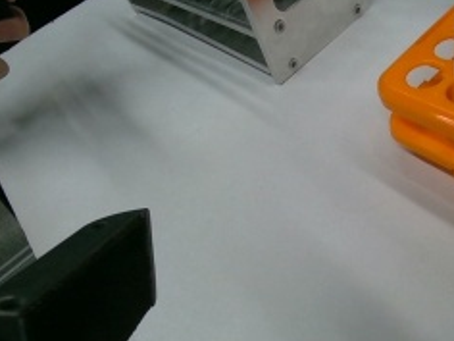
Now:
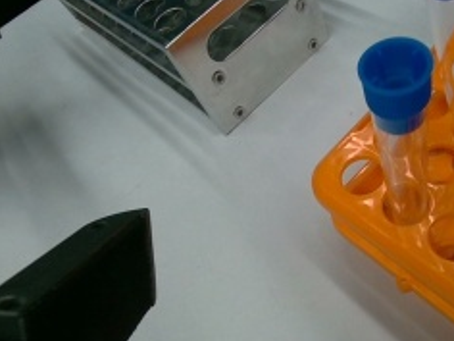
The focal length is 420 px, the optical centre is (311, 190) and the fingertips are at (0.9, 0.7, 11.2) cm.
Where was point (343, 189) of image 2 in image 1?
[408, 86]
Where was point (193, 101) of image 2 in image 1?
[246, 60]
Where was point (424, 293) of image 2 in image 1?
out of view
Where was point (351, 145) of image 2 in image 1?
[415, 54]
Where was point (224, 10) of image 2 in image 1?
out of view
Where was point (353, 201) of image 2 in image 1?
[419, 93]
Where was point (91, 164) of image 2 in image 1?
[152, 116]
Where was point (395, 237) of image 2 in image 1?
out of view
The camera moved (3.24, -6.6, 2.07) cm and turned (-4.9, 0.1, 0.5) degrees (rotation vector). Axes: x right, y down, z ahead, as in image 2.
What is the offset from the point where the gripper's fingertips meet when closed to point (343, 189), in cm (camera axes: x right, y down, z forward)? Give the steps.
Same point in image 1: (408, 86)
Lens distortion: small
Corrected for the turn = (408, 86) rotated by (4.9, -0.1, -0.5) degrees = (409, 46)
Shift in y = 46 − 189 = -143 px
Pixels from centre = 46 − 190 = -144 px
Depth = (focal length × move down − pixels from centre × move ahead) / shift = (420 × (-6.6) − (-144) × 2.07) / (-143) = (-2772 − (-298.08)) / (-143) = -2473.92 / (-143) = 17.3 cm
Right of the camera = (x − centre x) × depth / focal length = (343 − 311) × 17.3 / 420 = 1.3 cm
Down from the camera = (y − centre y) × depth / focal length = (189 − 190) × 17.3 / 420 = 0.0 cm
Offset = (right, down, depth) − fingertips = (1.3, 0.0, 17.3) − (0.9, 0.7, 11.2) = (0.4, -0.7, 6.1) cm
Between the fingers? no
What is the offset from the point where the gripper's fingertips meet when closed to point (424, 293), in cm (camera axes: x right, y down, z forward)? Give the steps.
Same point in image 1: out of view, so can't triangulate
Depth by eye ≈ 16.8 cm
Right of the camera = (x − centre x) × depth / focal length = (424 − 311) × 16.8 / 420 = 4.5 cm
Down from the camera = (y − centre y) × depth / focal length = (293 − 190) × 16.8 / 420 = 4.1 cm
Offset = (right, down, depth) − fingertips = (4.5, 4.1, 16.8) − (0.9, 0.7, 11.2) = (3.6, 3.4, 5.6) cm
Between the fingers? no
